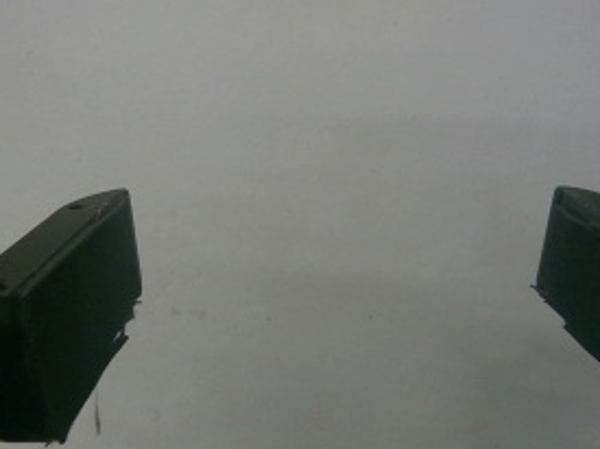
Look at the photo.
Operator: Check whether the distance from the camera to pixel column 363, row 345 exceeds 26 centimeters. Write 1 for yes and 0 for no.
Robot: 0
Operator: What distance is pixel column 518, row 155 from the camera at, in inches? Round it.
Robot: 6
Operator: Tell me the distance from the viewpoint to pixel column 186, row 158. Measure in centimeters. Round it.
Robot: 16
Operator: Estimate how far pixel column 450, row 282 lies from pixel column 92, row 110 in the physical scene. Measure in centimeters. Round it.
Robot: 14
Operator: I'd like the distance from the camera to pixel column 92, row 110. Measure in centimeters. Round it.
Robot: 18
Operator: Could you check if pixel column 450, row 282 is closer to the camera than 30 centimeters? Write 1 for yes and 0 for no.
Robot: 1
